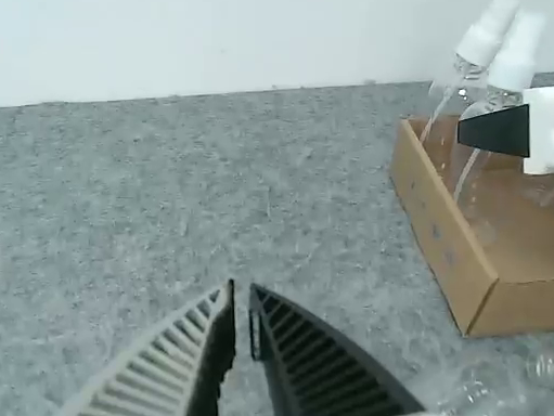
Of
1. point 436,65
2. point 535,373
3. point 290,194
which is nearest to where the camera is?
point 535,373

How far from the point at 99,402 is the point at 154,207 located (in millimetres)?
257

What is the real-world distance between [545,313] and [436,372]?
66 mm

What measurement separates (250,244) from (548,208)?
21.7cm

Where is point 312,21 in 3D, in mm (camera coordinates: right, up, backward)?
(34, 175, -460)

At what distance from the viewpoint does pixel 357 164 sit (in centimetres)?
37.3

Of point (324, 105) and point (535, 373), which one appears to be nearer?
point (535, 373)

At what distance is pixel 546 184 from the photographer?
1.185ft

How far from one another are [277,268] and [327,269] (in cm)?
3.1

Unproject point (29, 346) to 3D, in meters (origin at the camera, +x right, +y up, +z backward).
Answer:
(-0.126, -0.071, -0.254)

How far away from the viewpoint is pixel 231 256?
0.31 m

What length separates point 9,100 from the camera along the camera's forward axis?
46.1 cm

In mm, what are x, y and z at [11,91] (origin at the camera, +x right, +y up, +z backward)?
(-242, 106, -456)

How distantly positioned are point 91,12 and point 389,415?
1.414 feet

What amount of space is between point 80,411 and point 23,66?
436 millimetres

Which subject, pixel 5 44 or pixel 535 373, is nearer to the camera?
pixel 535 373

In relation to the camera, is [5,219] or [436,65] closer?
[5,219]

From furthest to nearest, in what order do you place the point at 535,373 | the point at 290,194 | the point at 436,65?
the point at 436,65, the point at 290,194, the point at 535,373

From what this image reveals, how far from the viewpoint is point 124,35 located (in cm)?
43.9

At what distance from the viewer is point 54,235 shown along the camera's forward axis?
1.023 feet

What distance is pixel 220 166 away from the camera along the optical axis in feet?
1.21

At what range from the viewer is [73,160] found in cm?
36.8

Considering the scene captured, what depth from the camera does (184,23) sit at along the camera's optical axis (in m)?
0.44
